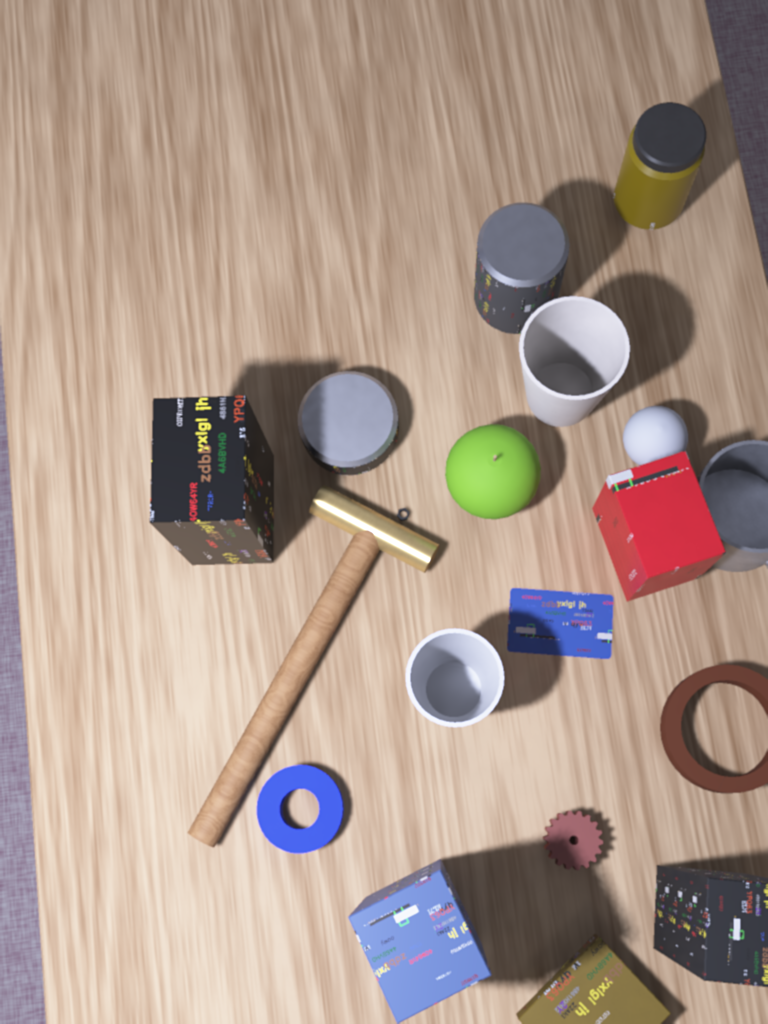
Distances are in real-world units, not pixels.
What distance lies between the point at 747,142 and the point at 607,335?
99.1cm

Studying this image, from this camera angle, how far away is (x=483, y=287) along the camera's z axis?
104.9 cm

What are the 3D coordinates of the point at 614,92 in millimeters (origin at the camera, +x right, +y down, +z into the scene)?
(212, -386, 1161)

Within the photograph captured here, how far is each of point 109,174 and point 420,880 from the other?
27.85 inches

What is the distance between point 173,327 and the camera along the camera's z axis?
44.33 inches

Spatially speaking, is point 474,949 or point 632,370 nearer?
point 474,949

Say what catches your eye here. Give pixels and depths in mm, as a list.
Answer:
- box [713, 923]: 804 mm

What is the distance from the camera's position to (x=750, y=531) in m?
1.057

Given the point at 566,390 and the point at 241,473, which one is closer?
the point at 241,473

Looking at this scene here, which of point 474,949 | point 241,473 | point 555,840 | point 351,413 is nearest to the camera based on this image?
point 474,949

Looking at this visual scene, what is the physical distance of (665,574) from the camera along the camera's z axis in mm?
956

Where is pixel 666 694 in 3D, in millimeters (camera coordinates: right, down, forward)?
(231, 149, 1033)

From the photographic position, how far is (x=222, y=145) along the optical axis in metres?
1.166

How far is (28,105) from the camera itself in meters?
1.184

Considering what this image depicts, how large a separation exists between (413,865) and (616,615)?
0.863ft

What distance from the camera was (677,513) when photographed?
955mm

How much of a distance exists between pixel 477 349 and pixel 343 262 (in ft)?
0.479

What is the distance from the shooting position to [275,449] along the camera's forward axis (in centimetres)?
109.6
